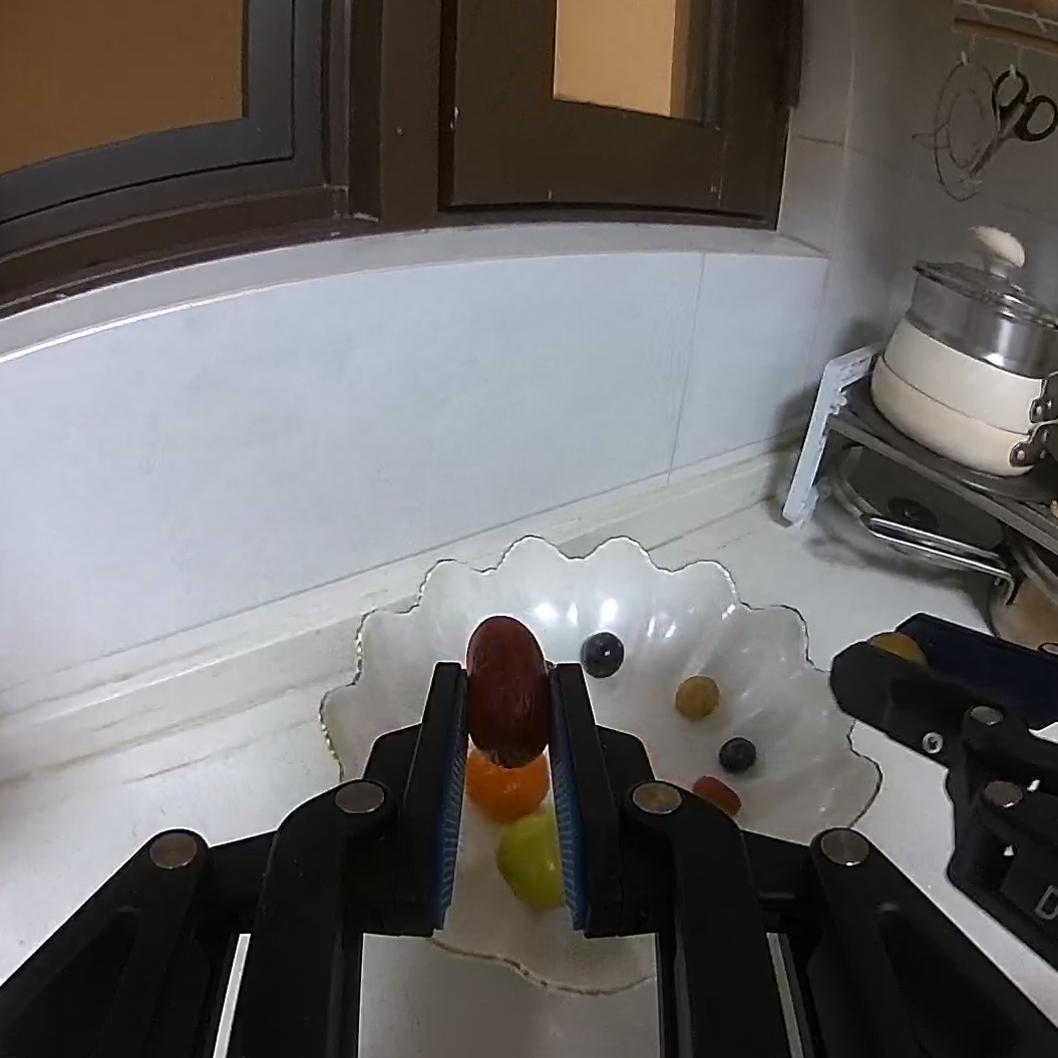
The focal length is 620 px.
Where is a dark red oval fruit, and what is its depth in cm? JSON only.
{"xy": [510, 700], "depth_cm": 11.1}
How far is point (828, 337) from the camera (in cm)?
54.0
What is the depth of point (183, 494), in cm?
29.0
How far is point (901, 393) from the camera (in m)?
0.421
